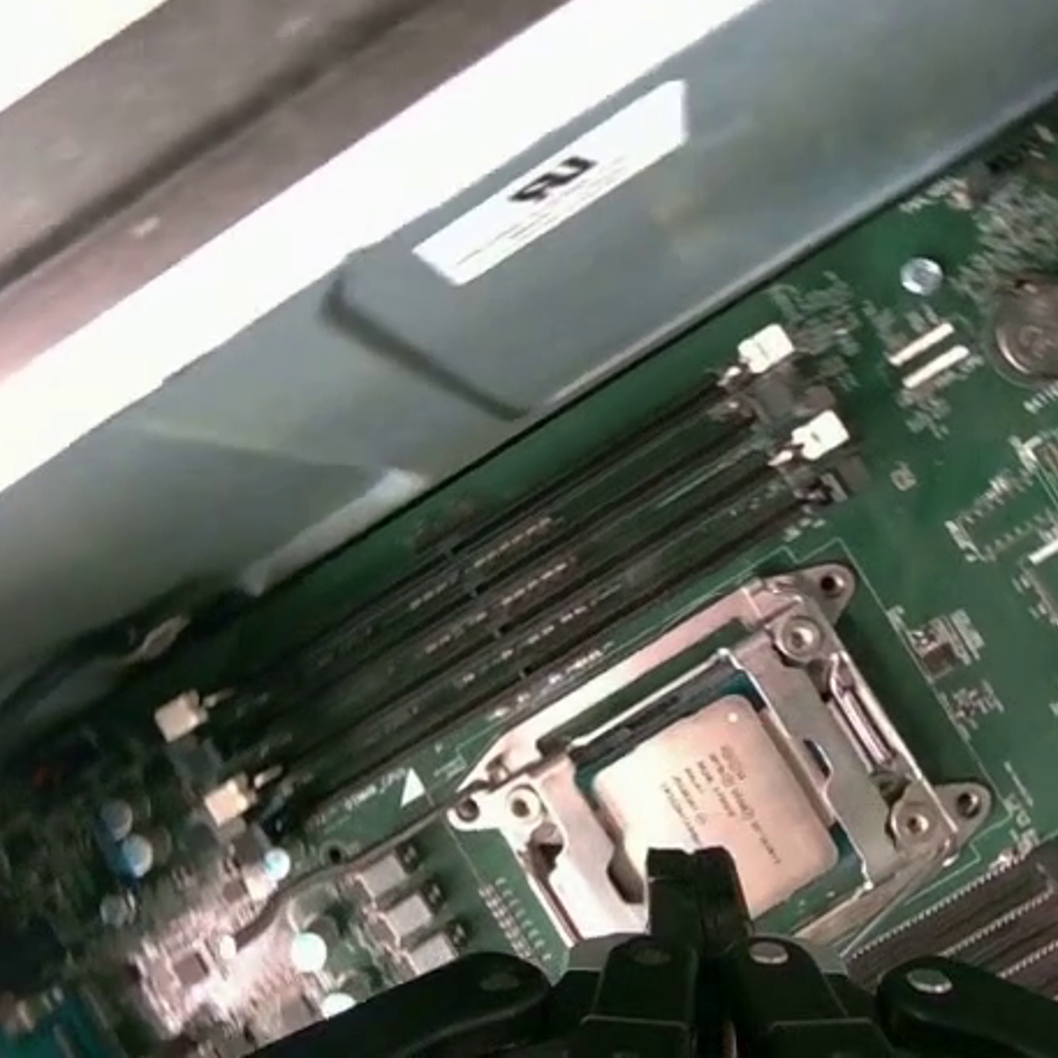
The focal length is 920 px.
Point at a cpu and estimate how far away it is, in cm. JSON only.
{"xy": [718, 795], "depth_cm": 19.2}
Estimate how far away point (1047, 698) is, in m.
0.197
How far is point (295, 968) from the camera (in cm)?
20.5
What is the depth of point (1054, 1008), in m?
0.096
